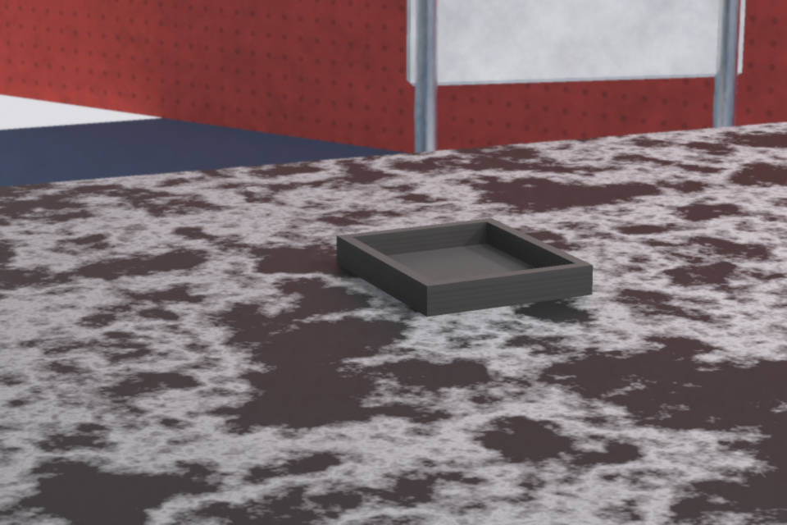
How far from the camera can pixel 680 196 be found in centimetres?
114.5

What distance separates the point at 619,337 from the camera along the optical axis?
0.883 meters

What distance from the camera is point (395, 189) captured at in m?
1.159

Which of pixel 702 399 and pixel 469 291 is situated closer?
pixel 702 399

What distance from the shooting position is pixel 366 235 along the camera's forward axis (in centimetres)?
99.8

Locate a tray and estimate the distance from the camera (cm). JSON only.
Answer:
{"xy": [463, 267], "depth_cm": 98.5}

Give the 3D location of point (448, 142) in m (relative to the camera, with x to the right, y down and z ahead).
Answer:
(0.137, -0.297, 4.984)

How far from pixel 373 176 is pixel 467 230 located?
0.180 metres

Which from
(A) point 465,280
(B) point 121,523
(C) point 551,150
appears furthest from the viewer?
(C) point 551,150

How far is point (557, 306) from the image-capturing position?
930mm

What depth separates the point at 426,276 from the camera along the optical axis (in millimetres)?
967

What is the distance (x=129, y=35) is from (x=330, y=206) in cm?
446.7

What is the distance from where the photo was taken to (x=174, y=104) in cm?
545.7

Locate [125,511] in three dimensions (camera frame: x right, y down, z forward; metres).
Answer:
(-0.092, 0.085, 0.688)

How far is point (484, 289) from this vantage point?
0.922m

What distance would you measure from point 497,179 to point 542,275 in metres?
0.258

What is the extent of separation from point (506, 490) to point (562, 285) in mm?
245
